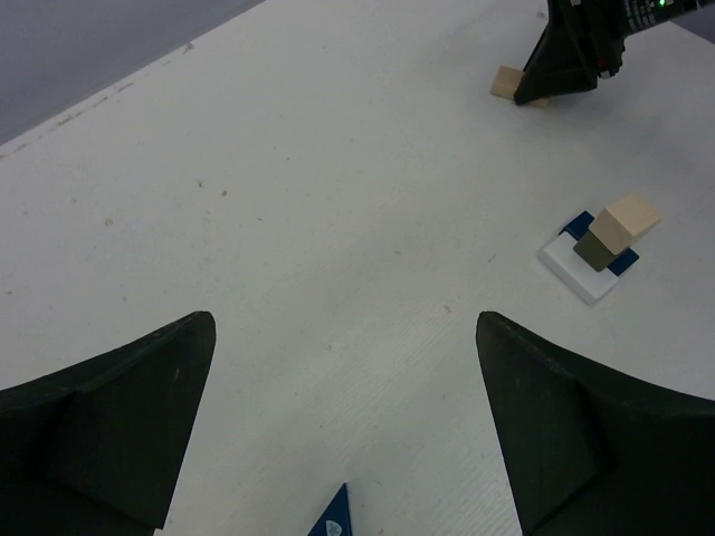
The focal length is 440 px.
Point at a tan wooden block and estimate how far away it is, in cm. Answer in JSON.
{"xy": [623, 222], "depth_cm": 30.3}
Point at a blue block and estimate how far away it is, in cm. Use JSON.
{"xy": [333, 514], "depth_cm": 27.9}
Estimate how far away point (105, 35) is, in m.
0.472
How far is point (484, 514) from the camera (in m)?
0.297
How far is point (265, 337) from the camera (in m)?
0.352
